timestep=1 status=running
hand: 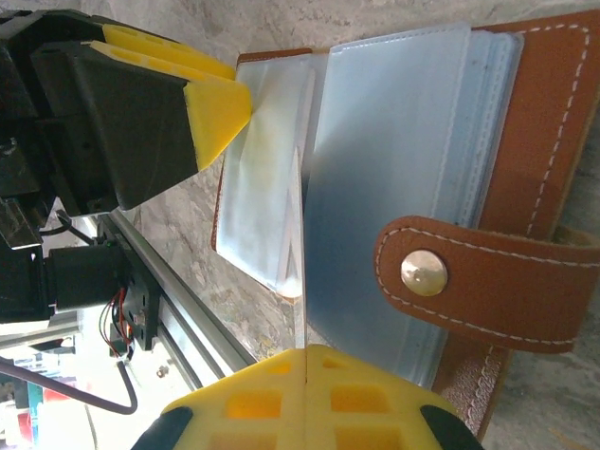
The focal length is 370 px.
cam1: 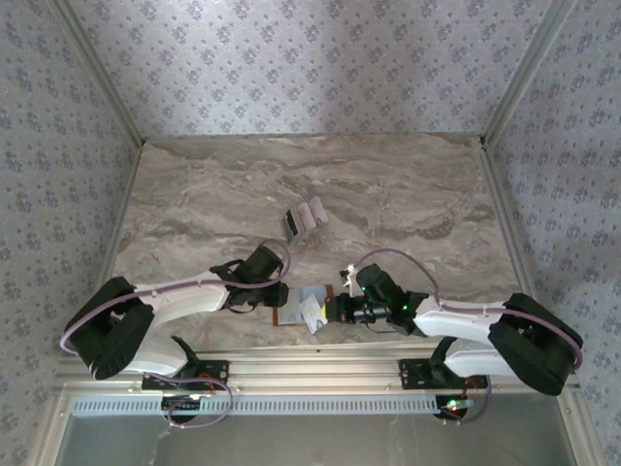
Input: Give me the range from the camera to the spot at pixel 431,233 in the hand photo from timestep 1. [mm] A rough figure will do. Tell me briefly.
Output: 74 mm, roughly.
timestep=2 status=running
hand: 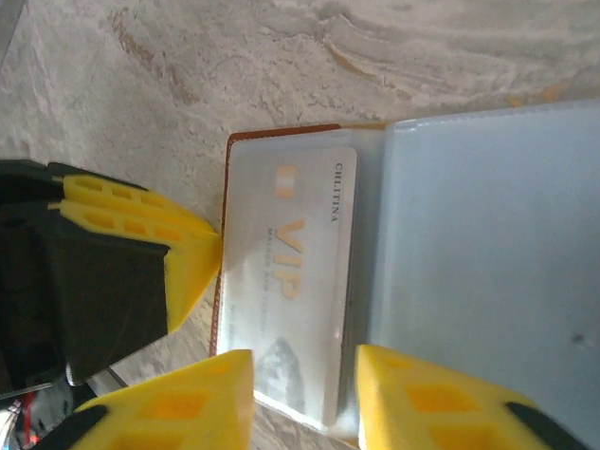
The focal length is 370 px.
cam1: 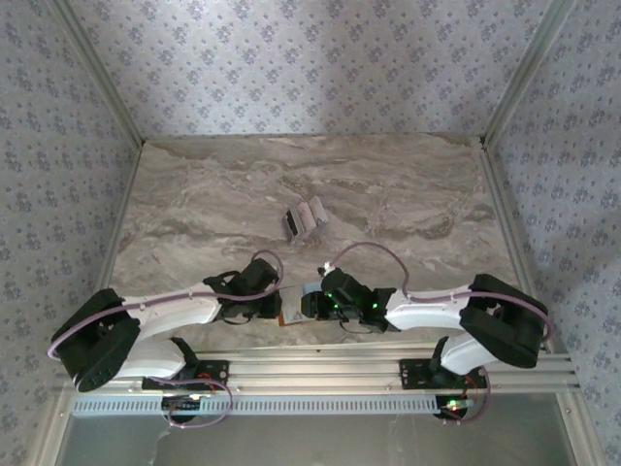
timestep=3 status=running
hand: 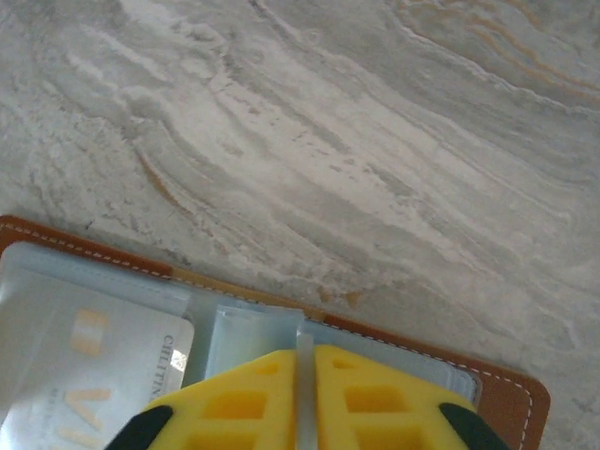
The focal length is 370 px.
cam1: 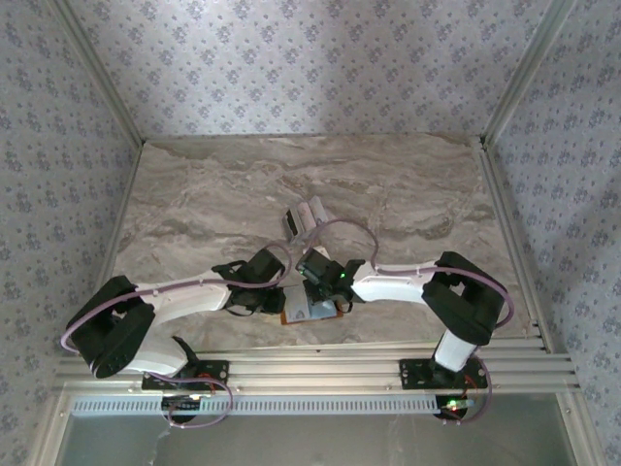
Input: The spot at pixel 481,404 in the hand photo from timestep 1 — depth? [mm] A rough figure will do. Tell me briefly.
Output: About 90 mm from the camera.
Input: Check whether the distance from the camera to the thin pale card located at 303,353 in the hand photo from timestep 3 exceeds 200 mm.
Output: Nope
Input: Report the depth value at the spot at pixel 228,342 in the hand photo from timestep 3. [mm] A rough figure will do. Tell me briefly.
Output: That's 95 mm.
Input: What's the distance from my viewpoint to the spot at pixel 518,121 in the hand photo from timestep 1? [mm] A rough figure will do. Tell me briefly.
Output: About 78 mm from the camera.
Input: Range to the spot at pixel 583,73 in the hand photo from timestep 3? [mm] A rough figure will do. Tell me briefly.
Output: Roughly 93 mm.
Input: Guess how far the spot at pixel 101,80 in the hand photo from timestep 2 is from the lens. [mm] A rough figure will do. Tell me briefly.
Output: 248 mm from the camera.
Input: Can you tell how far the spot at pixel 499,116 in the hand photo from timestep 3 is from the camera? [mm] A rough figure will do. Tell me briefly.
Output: Somewhere near 96 mm.
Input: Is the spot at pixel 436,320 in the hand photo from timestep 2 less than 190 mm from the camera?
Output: Yep
